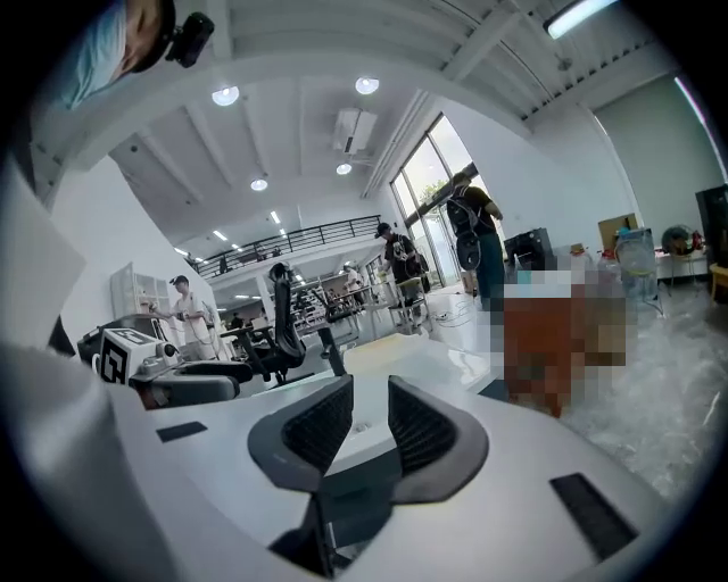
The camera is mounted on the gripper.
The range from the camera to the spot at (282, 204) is 5.74 meters.
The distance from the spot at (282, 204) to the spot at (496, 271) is 6.93 meters.
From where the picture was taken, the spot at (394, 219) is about 6.29 meters away.
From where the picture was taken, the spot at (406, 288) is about 2.00 meters away.
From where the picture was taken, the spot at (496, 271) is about 1.83 meters away.
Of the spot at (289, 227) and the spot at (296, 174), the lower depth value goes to the spot at (296, 174).
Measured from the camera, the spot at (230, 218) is 5.13 meters away.
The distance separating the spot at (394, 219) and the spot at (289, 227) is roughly 4.13 meters.
